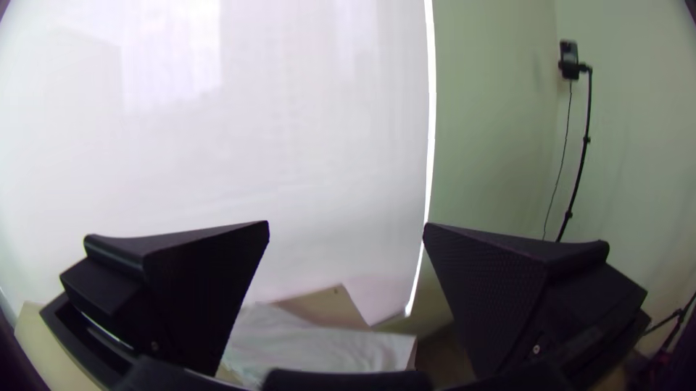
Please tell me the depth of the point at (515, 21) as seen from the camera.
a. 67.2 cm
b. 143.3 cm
a.
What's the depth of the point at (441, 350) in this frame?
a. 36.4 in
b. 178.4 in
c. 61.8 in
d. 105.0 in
a.
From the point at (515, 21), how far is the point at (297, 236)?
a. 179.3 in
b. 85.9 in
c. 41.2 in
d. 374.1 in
c.
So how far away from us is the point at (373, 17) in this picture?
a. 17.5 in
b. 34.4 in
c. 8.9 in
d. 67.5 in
a.
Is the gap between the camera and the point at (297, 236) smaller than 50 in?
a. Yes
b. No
a.
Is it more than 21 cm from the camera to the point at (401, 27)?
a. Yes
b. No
a.
